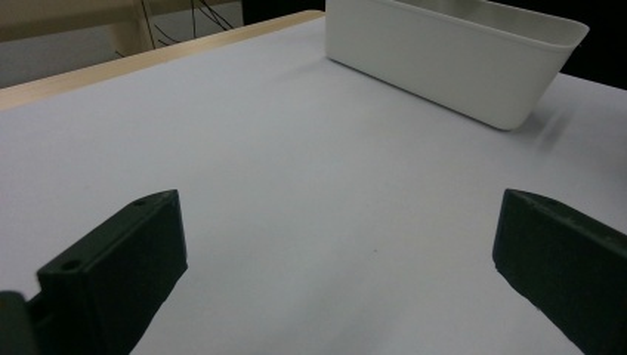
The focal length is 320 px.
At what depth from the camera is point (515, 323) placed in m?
0.196

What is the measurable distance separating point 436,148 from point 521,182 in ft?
0.266

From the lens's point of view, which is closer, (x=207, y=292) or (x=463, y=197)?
(x=207, y=292)

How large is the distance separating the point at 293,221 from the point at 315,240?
2.3 centimetres

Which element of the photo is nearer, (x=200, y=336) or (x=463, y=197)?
(x=200, y=336)

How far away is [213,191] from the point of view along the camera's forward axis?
25.6 centimetres

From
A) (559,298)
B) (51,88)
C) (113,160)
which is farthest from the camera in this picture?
(51,88)

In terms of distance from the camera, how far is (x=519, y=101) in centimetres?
31.8

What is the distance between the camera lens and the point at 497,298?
0.683 ft

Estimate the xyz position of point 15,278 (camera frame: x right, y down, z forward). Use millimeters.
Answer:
(-178, 60, 190)

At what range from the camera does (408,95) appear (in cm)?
40.2

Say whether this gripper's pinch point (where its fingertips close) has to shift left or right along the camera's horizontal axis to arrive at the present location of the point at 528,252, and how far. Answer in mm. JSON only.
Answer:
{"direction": "right", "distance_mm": 47}

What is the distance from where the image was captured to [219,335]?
17.7 cm

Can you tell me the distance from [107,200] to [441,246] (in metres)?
0.251

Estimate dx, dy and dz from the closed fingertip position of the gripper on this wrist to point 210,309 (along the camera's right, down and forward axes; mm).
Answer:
(-70, 70, 74)

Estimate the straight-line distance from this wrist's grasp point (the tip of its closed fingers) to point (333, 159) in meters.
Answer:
0.187

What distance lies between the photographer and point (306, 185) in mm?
270

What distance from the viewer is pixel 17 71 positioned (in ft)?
5.374

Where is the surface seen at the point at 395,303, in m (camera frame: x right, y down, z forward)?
(0.051, 0.079, 0.200)

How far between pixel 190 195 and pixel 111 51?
7.179 ft

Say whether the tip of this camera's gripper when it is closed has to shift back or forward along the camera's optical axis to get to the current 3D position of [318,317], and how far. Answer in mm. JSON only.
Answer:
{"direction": "forward", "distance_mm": 76}

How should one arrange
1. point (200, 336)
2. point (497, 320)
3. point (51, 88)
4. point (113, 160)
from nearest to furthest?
1. point (200, 336)
2. point (497, 320)
3. point (113, 160)
4. point (51, 88)

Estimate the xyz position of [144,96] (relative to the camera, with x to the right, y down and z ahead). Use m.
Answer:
(-0.185, -0.088, 0.349)

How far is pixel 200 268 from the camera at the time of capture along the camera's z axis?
0.677 ft

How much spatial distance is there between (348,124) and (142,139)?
201 mm

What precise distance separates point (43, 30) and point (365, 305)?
1778 millimetres

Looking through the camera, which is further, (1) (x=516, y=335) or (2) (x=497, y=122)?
(2) (x=497, y=122)
